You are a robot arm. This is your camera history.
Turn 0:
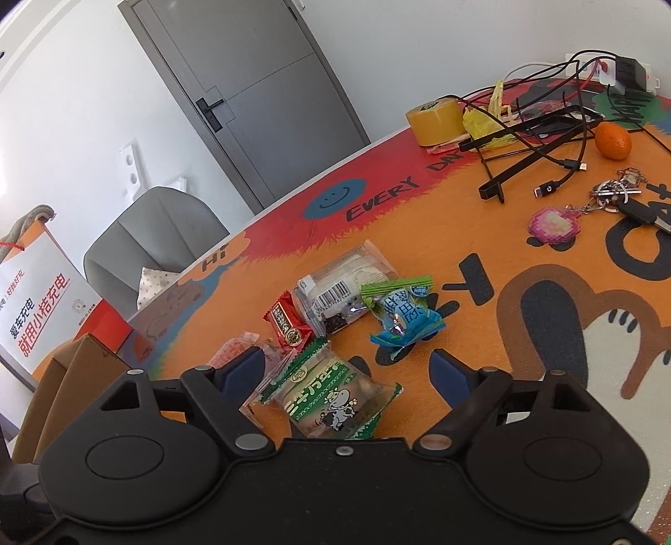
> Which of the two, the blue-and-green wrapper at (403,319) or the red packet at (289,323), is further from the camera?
red packet
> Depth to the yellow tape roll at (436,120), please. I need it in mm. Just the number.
370
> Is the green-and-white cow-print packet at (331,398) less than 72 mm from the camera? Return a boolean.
false
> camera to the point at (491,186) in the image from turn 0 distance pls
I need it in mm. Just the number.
254
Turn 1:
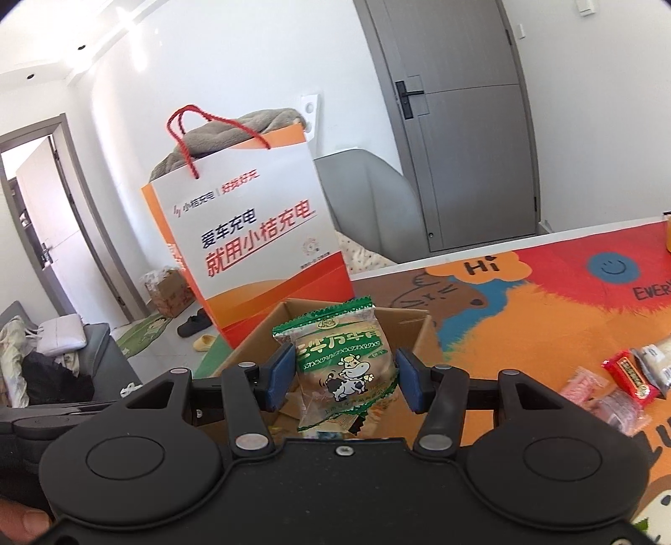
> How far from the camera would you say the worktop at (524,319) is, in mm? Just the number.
327
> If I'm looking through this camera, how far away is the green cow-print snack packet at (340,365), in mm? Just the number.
124
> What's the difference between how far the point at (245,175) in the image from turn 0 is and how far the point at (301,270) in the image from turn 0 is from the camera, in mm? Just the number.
1436
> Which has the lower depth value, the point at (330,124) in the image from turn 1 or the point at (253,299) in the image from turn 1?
point at (253,299) in the image from turn 1
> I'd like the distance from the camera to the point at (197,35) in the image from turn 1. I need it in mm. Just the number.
1401
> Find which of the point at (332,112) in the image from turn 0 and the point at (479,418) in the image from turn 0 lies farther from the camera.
point at (332,112) in the image from turn 0
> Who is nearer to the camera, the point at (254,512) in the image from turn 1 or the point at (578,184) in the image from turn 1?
point at (254,512) in the image from turn 1
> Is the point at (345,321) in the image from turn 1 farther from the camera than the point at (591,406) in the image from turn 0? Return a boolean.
true
